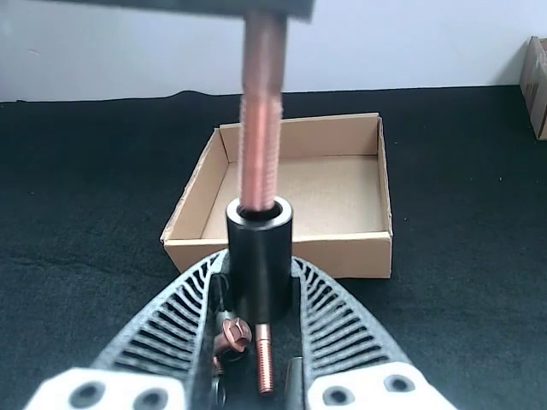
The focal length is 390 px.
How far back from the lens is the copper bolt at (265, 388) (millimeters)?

228mm

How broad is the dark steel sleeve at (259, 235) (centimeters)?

2cm

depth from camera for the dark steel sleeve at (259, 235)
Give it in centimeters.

10cm

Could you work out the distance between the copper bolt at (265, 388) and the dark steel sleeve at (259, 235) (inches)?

6in

